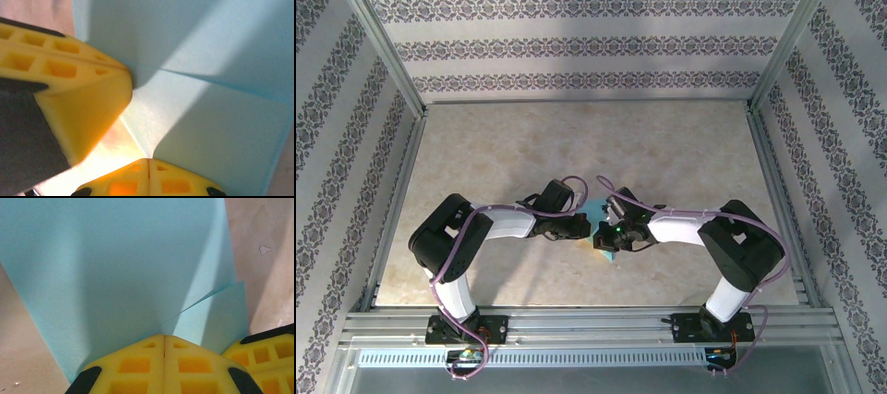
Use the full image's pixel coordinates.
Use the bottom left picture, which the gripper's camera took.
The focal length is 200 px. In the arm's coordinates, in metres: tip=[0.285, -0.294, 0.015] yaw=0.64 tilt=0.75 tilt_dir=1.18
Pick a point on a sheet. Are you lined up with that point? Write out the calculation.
Sheet: pixel (114, 238)
Spot straight below the gripper: (161, 343)
Offset right in the picture ≈ -0.023 m
Offset up in the picture ≈ 0.047 m
Picture right, in the arm's axes = (cos(yaw), sin(yaw)) = (cos(0.64), sin(0.64)) = (0.802, 0.597)
Picture up, in the arm's axes = (-sin(yaw), cos(yaw)) = (-0.597, 0.802)
Move = offset right × picture right + offset up × picture up = -0.023 × (0.802, 0.597) + 0.047 × (-0.597, 0.802) = (-0.047, 0.024) m
Target = tip + move = (0.285, -0.294) + (-0.047, 0.024) = (0.238, -0.270) m
Distance to move = √((-0.047)² + 0.024²) = 0.053 m
Lined up (within 0.02 m)? 0.053 ≥ 0.02, so no
